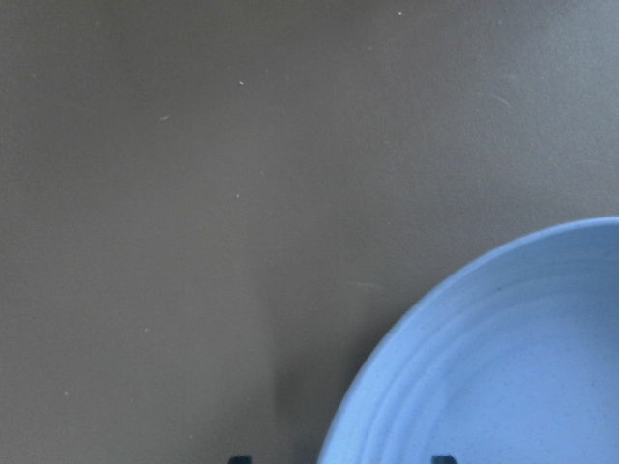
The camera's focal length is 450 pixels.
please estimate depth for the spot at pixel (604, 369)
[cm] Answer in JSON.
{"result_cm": 18.1}

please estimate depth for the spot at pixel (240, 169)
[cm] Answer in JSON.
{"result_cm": 17.2}

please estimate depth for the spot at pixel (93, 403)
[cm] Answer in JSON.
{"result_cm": 16.7}

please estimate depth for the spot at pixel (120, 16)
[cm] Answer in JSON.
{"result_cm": 16.8}

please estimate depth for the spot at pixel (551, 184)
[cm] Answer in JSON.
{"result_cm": 18.3}

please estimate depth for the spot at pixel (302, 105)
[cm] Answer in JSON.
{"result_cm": 17.4}

